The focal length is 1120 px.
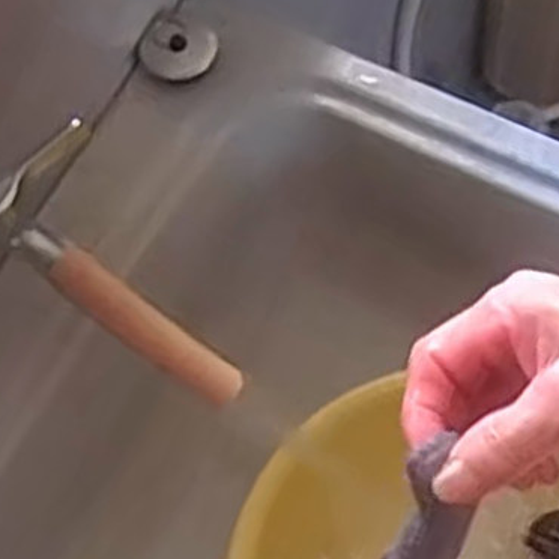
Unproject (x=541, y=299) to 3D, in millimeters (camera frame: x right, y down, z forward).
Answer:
(93, 7, 393)

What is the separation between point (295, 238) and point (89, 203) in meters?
0.166

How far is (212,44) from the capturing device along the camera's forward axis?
0.707 meters

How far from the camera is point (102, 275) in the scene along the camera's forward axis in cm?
59.2

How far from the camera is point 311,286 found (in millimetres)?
811

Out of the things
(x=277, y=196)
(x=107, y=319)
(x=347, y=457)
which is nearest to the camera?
(x=107, y=319)

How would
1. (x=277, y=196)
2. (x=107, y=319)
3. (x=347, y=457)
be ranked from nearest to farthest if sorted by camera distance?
1. (x=107, y=319)
2. (x=347, y=457)
3. (x=277, y=196)

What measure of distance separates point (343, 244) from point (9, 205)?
30.4 centimetres

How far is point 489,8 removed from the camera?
141.2 cm

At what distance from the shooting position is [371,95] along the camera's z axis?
2.241ft

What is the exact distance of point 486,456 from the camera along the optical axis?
1.271ft

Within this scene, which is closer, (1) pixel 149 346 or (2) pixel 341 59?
(1) pixel 149 346

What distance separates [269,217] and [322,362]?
0.380ft

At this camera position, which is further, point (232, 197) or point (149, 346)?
point (232, 197)

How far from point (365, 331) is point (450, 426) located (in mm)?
396

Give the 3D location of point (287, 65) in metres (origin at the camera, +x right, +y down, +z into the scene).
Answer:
(0.006, -0.130, 0.697)

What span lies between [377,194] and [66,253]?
0.866 ft

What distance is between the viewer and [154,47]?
2.295ft

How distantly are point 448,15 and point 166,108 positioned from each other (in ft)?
2.564

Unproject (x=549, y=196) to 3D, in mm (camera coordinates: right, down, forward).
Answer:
(159, -49, 651)

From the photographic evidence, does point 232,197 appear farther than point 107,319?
Yes

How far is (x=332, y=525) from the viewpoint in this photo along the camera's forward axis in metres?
0.704

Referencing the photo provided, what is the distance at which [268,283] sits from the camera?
0.815 meters
